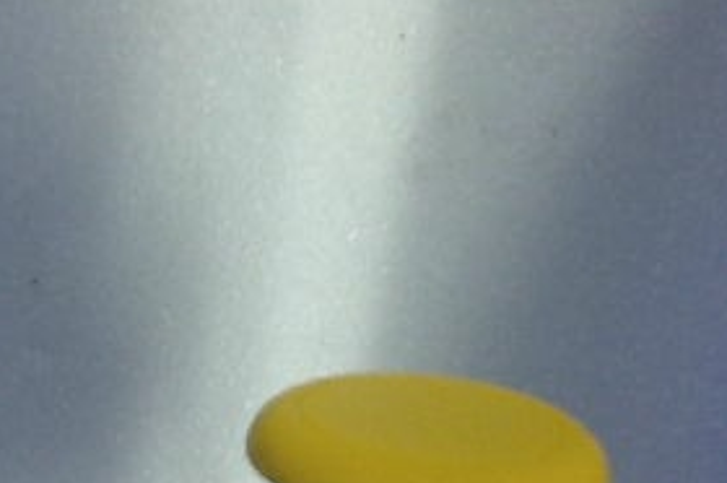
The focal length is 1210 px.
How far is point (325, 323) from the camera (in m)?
0.216
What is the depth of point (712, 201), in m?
0.221
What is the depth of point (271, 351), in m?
0.216
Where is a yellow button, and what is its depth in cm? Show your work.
Location: (416, 468)
Endpoints: (260, 470), (608, 470)
Size in pixels = 608 - 260 = 348 px
Real size: about 4.0 cm
Distance from the camera = focal length * real size / size in pixels = 1210 * 4.0 / 348 = 13.9 cm
